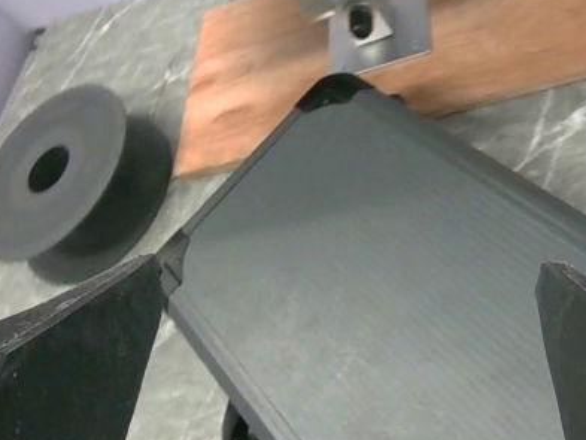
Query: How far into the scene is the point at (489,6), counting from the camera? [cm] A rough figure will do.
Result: Estimated at 54 cm.
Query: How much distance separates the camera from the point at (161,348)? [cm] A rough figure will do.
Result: Depth: 58 cm.
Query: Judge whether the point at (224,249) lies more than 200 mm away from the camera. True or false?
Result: True
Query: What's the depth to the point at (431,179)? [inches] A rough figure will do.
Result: 15 in or so.
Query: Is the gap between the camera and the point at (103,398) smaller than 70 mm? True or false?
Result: False
